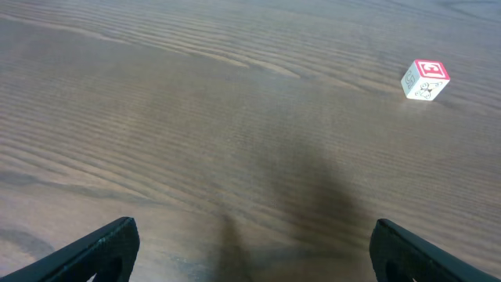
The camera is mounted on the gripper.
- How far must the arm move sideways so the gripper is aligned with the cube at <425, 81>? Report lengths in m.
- Right 0.180m
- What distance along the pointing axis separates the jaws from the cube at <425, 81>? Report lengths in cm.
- 19.1cm
